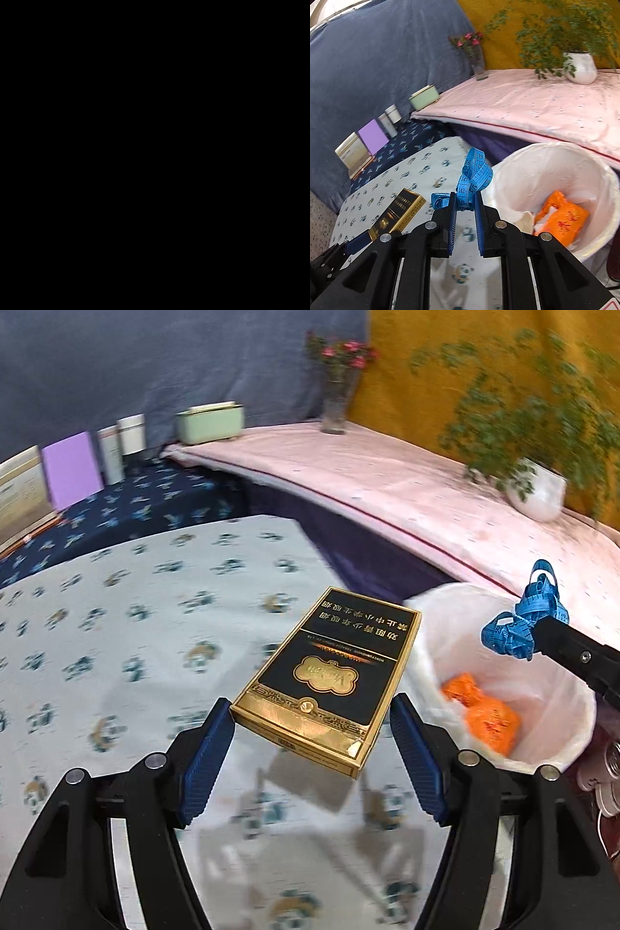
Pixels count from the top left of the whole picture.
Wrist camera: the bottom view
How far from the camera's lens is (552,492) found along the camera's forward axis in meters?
0.48

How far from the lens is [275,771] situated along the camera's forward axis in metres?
0.20

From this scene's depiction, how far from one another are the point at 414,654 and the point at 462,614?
0.16 m

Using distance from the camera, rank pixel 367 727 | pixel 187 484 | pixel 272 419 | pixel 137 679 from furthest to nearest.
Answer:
1. pixel 272 419
2. pixel 187 484
3. pixel 137 679
4. pixel 367 727

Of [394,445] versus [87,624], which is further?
[394,445]

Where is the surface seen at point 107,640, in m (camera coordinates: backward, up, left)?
(-0.268, -0.022, 0.216)

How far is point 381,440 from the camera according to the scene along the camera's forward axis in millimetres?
941

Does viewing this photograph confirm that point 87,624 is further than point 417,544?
No

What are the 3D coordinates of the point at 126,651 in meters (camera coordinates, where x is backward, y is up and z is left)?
(-0.261, -0.032, 0.184)

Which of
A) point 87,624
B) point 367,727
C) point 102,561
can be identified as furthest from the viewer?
point 102,561

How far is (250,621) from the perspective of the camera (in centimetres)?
29.9

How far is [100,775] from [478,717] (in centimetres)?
41.5

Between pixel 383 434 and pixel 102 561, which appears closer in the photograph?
pixel 102 561

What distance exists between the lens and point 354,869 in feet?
0.47

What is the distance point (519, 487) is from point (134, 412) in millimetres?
1104

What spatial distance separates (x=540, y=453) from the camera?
49.7 cm

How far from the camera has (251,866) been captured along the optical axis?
0.14 m

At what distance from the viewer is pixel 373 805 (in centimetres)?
17.8

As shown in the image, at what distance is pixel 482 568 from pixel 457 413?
0.48m

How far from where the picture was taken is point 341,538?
0.69 meters

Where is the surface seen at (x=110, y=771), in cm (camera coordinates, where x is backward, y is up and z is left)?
(-17.5, -11.9, 15.7)

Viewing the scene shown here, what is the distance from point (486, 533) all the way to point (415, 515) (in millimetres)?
146

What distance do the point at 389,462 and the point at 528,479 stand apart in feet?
1.18
